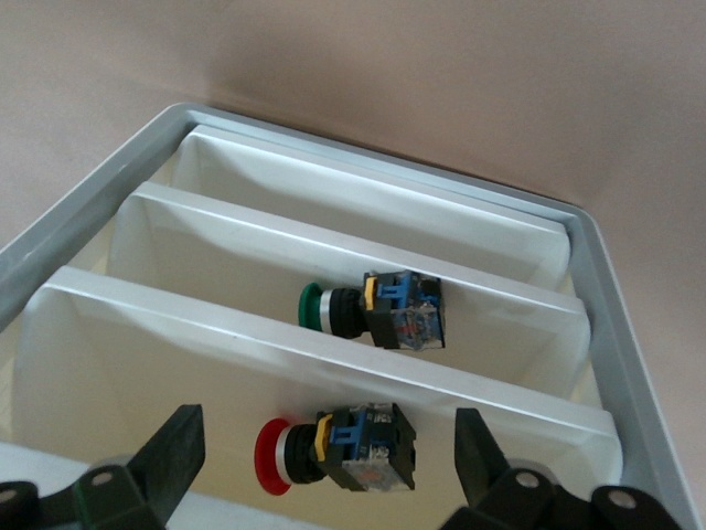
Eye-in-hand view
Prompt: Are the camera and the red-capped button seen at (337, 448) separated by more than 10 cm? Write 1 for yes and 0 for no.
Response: 1

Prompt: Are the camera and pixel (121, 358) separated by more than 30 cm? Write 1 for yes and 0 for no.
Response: 0

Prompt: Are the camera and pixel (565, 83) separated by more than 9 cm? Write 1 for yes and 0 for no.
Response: 1

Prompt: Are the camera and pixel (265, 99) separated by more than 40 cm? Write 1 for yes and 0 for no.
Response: 0

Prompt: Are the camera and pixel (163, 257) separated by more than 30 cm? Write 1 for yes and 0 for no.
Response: 0

